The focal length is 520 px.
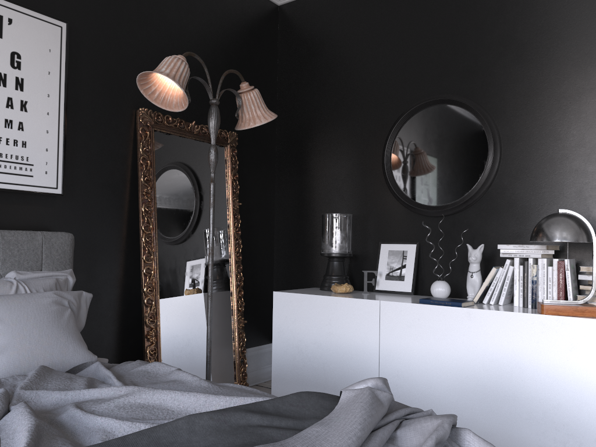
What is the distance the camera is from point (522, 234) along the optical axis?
3.55 meters

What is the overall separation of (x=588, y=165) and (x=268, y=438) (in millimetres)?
2901

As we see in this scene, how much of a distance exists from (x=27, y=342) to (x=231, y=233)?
7.03ft

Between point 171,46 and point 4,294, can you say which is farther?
point 171,46

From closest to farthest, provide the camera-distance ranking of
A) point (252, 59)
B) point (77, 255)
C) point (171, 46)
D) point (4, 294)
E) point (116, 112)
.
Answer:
point (4, 294), point (77, 255), point (116, 112), point (171, 46), point (252, 59)

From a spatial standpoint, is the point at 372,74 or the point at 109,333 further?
the point at 372,74

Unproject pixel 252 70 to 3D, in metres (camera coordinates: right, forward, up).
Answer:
(-0.41, 4.61, 1.46)

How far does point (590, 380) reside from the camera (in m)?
2.71

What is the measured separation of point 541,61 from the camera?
3511 mm

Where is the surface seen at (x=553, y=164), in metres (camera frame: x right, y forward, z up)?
(1.71, 3.45, 0.46)

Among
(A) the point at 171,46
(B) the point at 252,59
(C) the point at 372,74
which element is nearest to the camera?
(A) the point at 171,46

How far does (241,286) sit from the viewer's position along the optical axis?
4.26 m

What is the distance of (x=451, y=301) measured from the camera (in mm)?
3211

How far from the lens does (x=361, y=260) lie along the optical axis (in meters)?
4.30

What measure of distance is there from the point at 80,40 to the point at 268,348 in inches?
116

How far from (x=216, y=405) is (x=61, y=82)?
2359mm

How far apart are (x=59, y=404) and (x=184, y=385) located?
17.4 inches

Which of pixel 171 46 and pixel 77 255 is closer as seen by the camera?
pixel 77 255

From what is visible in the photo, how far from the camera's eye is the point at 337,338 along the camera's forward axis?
12.0 feet

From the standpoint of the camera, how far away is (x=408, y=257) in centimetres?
400

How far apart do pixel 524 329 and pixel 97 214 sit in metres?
2.72

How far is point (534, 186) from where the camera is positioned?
138 inches

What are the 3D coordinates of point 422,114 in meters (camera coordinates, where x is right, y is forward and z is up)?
(0.96, 3.98, 0.92)
